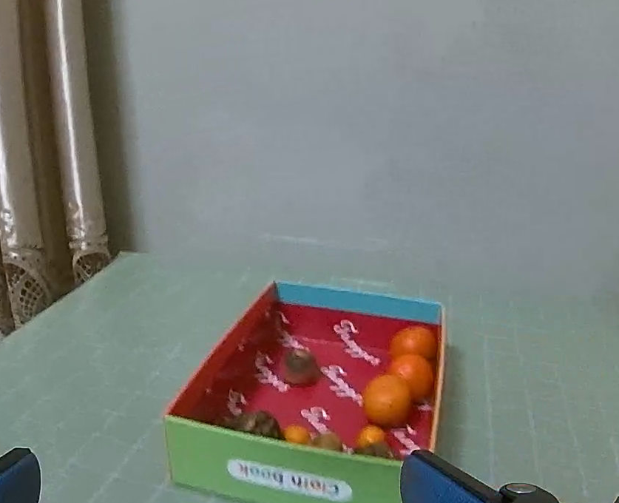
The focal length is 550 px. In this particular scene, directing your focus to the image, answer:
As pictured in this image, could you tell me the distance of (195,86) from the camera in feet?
2.491

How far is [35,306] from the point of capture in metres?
0.738

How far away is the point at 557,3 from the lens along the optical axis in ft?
1.981

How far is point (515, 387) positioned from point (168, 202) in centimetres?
56.9

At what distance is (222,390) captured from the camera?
1.369 ft

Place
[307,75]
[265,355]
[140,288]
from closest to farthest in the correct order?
[265,355] < [140,288] < [307,75]

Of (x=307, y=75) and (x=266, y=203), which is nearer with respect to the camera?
(x=307, y=75)

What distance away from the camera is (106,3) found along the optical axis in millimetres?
750

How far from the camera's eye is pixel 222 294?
0.650 meters

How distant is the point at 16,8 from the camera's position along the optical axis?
64.7 cm

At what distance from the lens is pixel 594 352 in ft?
1.778

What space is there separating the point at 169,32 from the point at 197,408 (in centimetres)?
58.1

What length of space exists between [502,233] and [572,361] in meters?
0.230

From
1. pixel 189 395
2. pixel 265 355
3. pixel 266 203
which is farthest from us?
pixel 266 203

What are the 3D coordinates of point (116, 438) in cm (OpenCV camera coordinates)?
(-14.6, 14.2, 38.7)

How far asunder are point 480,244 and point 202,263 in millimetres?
379

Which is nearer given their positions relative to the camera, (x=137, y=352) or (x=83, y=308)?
(x=137, y=352)

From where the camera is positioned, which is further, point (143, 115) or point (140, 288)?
point (143, 115)

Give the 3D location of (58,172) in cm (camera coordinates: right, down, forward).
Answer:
(-37.1, -12.6, 76.3)

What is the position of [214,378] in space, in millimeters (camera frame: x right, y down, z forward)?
(-71, 95, 404)

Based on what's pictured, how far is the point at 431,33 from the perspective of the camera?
0.660 metres

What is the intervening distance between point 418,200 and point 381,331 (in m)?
0.259

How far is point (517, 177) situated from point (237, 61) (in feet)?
1.327
